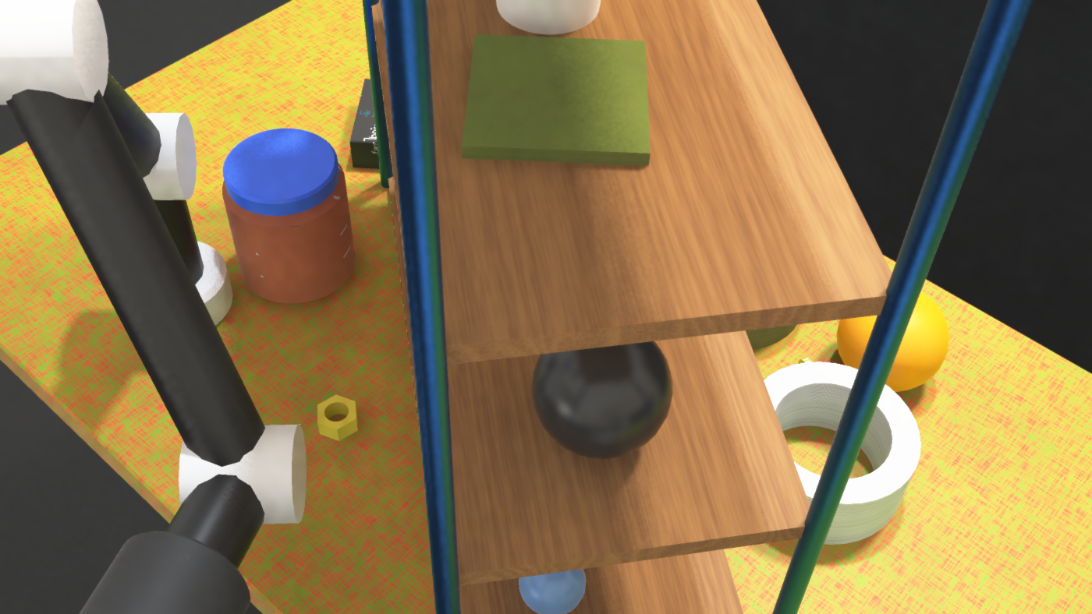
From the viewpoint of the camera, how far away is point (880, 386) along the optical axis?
48.5 cm

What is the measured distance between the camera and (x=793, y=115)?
20.50 inches

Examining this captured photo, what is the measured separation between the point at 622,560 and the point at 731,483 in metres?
0.067

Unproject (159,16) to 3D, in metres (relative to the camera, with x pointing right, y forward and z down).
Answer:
(-0.810, 2.518, -0.609)

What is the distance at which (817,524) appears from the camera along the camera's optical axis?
0.564 metres

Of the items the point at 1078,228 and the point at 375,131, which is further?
the point at 1078,228

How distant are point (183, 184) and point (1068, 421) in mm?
622

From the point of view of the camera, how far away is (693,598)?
728 mm

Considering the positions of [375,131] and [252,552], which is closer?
[252,552]

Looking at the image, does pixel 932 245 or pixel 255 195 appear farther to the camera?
pixel 255 195

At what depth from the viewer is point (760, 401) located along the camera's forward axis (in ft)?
2.043

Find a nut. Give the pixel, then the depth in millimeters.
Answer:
(337,408), 821 millimeters

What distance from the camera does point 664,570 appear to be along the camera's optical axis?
740 mm

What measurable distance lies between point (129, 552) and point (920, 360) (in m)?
0.511

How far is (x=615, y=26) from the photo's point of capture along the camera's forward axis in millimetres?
561

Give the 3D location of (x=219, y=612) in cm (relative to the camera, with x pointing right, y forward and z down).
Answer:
(-16.2, 59.7, 15.2)

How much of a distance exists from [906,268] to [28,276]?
0.700 m

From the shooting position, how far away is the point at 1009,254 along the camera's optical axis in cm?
130.9
